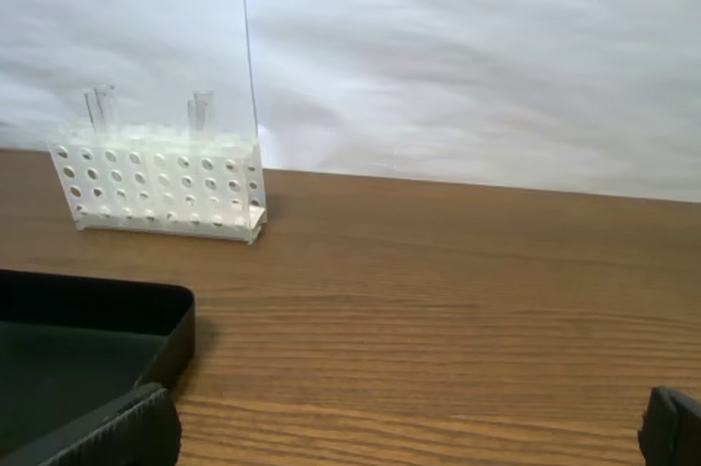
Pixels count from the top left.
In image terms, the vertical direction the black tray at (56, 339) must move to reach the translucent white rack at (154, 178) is up.
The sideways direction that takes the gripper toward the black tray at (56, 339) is left.
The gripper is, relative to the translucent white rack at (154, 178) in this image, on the right.
